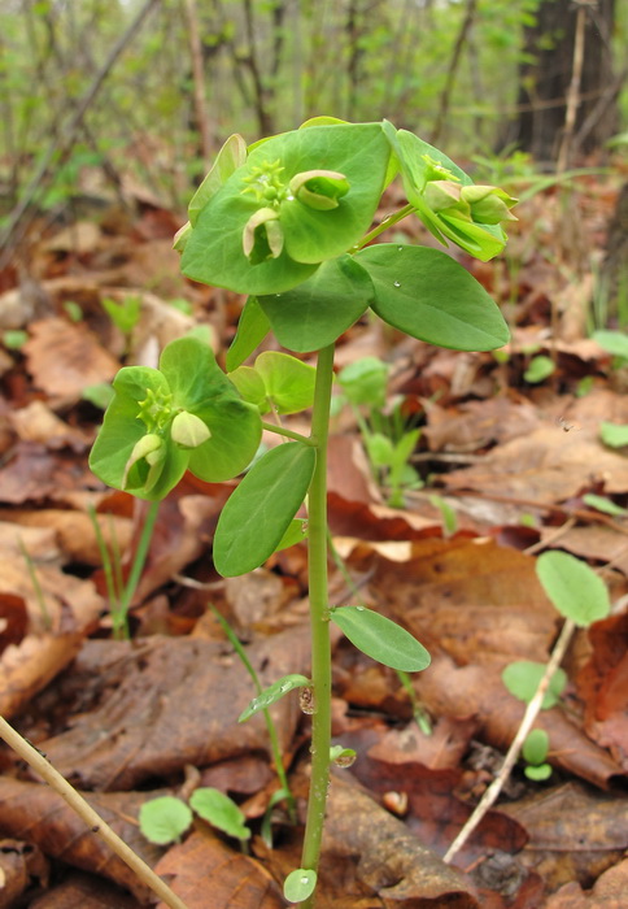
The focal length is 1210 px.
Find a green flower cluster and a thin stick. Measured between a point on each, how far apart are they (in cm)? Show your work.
Green flower cluster: at (174, 423), depth ≈ 25.4 cm
Thin stick: at (515, 743), depth ≈ 36.2 cm
Gap across the image ≈ 12.9 cm
Depth gap = 36.2 − 25.4 = 10.8 cm
Straight-line distance = √(gap across the image² + depth gap²) = √(12.9² + 10.8²) = 16.8 cm
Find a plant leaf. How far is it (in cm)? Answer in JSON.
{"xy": [432, 298], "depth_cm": 25.9}
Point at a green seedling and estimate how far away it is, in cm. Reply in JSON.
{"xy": [305, 305], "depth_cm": 25.4}
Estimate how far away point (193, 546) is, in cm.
51.4
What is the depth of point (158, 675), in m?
0.42
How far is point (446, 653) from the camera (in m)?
0.42
